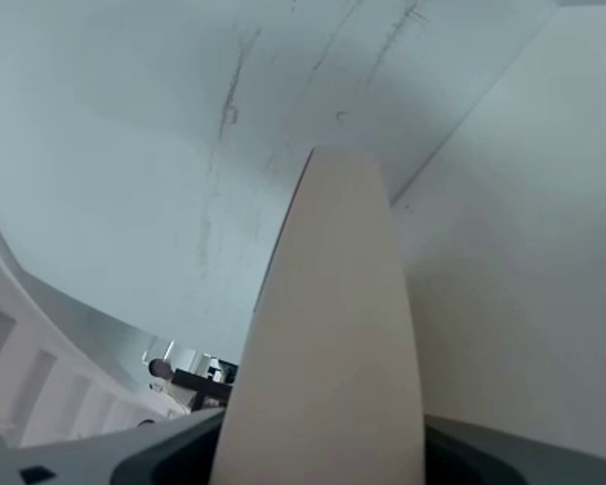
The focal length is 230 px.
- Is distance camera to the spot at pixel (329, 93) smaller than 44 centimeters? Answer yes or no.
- yes
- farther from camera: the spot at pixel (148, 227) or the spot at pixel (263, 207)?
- the spot at pixel (148, 227)
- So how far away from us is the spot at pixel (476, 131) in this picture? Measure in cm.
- approx. 25.0 centimeters
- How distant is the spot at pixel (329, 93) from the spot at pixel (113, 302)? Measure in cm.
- approx. 102.3 centimeters
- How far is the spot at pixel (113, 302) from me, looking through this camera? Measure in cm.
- approx. 77.6 centimeters
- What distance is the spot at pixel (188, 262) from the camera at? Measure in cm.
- approx. 54.6 centimeters
